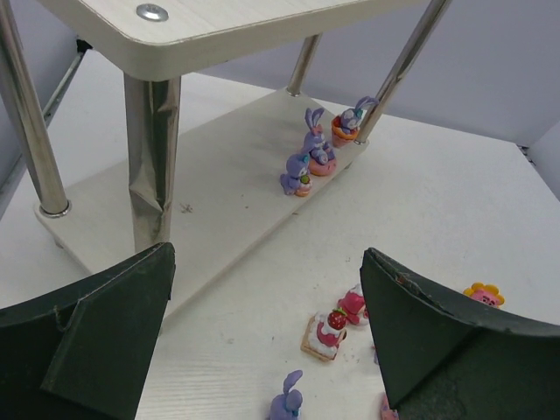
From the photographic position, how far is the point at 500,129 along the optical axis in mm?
940

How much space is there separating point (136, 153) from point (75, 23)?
65mm

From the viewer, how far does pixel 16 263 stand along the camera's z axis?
1.285 ft

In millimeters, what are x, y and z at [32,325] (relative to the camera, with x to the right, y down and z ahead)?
(-47, 21, 65)

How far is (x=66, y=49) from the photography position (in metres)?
0.646

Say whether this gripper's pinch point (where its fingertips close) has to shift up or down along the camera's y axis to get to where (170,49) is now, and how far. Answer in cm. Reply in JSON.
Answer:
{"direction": "up", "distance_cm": 7.8}

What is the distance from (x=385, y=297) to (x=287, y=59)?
72.3cm

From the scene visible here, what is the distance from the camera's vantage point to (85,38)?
5.30 inches

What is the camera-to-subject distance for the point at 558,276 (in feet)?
2.162

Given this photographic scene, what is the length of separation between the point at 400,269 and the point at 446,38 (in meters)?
0.806

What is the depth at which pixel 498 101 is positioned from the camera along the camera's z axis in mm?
867

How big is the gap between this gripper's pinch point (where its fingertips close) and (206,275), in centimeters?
25.0

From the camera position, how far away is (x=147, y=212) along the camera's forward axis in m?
0.220

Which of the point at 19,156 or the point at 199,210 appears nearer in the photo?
the point at 199,210

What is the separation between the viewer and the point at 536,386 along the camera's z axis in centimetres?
5.2

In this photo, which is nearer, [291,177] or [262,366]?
[262,366]

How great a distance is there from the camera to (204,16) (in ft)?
0.477

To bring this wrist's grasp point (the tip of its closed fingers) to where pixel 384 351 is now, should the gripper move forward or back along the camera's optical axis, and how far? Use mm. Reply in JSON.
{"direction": "back", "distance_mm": 35}

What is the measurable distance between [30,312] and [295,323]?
1.307 feet

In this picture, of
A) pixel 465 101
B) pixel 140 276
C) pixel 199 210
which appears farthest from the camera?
pixel 465 101

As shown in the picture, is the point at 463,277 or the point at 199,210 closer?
the point at 199,210

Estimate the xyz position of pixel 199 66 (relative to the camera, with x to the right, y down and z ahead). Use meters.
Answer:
(-0.033, -0.062, 0.144)

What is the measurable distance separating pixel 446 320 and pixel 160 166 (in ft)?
0.523

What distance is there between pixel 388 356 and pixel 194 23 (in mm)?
145

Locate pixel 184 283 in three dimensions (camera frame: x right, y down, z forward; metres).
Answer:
(-0.101, 0.075, 0.369)

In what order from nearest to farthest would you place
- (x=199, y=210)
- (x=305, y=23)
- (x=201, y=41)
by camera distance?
(x=201, y=41) < (x=305, y=23) < (x=199, y=210)

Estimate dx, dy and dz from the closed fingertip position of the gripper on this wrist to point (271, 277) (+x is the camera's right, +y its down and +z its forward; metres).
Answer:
(-0.004, 0.071, 0.328)
